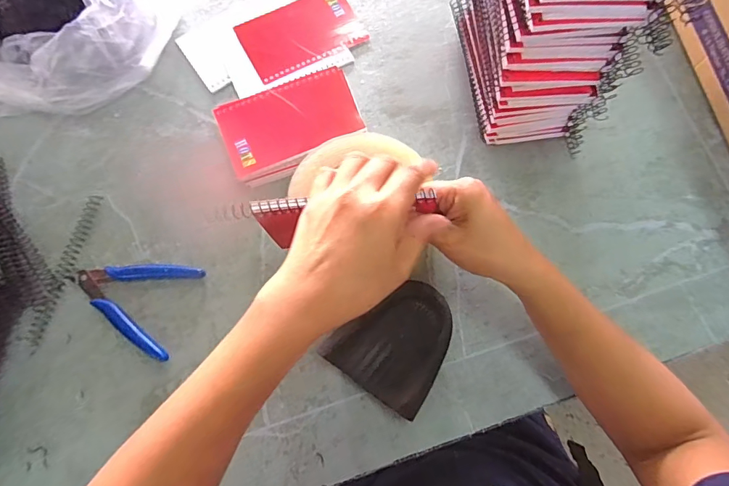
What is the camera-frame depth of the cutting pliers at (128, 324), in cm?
40.2
